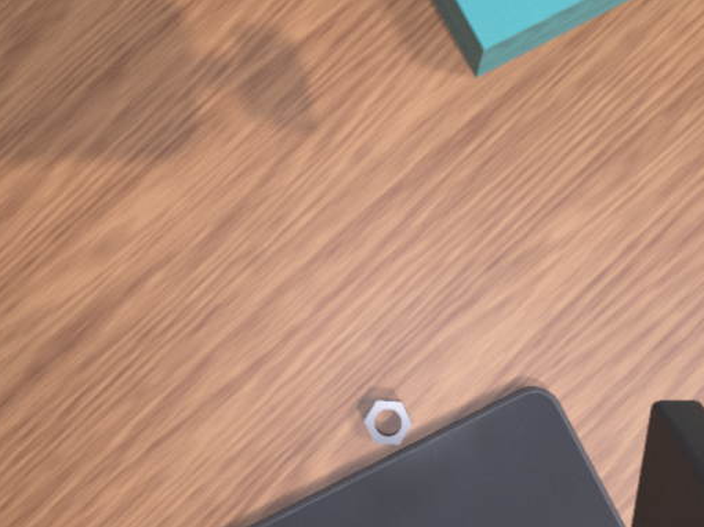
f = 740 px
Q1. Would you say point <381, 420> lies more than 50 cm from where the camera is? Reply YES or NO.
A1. NO

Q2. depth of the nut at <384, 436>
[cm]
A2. The depth is 28.2 cm.

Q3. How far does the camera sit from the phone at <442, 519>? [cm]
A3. That's 27.7 cm.

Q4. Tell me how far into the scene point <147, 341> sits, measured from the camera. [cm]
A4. Roughly 30.1 cm from the viewpoint.

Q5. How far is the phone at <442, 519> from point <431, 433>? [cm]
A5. approx 3.2 cm

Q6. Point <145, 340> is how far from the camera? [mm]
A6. Looks like 301 mm.

